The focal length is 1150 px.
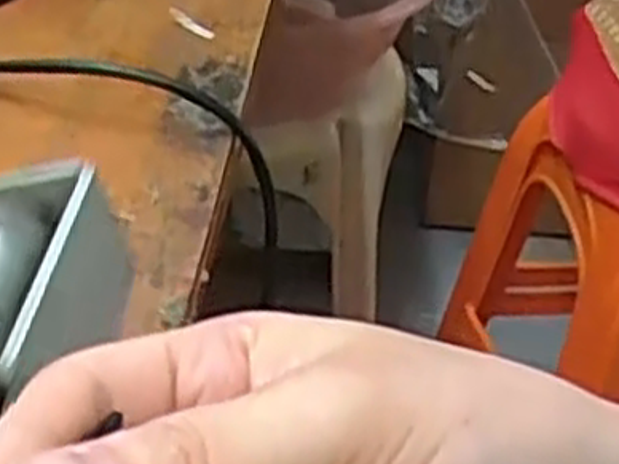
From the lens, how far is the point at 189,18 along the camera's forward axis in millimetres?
542

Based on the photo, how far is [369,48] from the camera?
1014 millimetres

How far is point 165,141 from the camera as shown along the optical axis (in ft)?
1.540

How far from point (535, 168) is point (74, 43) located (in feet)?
2.042

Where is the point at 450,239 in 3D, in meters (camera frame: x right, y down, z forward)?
(0.198, 0.011, 1.637)

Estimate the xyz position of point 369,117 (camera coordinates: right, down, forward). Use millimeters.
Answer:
(57, -110, 1100)

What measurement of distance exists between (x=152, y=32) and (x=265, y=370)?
1.156ft

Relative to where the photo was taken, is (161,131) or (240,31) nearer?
(161,131)

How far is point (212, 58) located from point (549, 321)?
3.086 ft

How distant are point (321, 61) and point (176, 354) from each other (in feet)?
2.465

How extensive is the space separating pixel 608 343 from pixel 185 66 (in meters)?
0.652

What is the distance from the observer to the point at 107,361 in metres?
0.204

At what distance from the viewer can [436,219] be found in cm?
161.9

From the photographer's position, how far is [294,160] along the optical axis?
3.394ft

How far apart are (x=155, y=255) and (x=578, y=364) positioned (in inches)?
29.27

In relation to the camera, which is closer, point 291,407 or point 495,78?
point 291,407

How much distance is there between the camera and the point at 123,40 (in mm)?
531

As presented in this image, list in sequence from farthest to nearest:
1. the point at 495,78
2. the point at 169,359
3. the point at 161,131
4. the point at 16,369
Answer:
the point at 495,78
the point at 161,131
the point at 16,369
the point at 169,359

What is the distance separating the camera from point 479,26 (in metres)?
1.372

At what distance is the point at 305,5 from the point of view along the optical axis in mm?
1229

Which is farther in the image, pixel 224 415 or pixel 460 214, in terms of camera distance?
pixel 460 214

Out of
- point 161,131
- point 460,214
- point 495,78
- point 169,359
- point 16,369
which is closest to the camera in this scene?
point 169,359

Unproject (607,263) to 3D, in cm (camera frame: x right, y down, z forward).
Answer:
(24.6, 2.6, 97.5)
